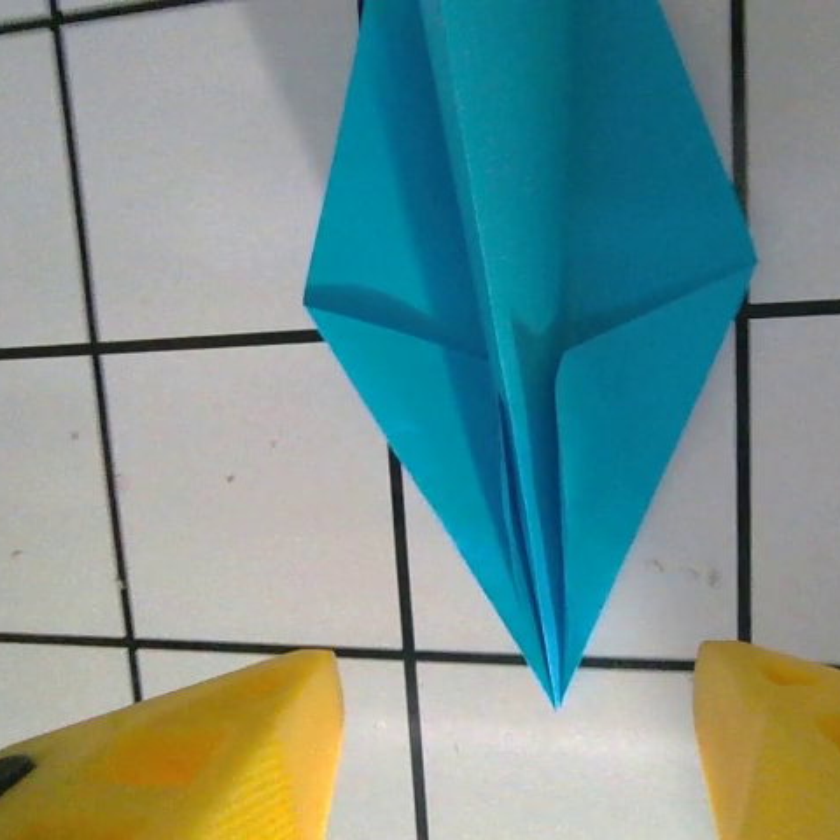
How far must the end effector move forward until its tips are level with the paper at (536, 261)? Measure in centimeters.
Around 10.0 centimeters to go.
